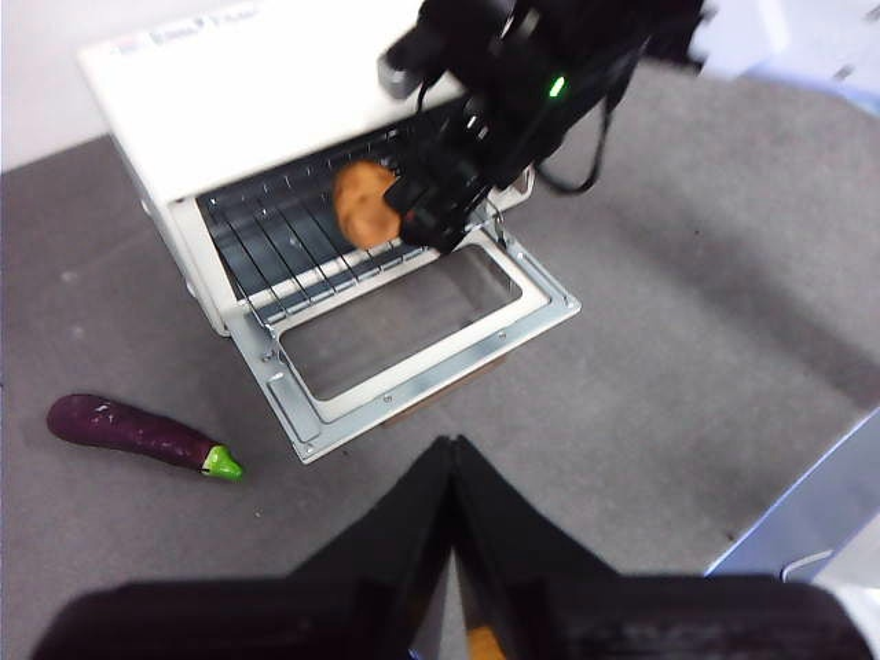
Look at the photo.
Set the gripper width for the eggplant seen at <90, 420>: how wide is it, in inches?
1.3 inches
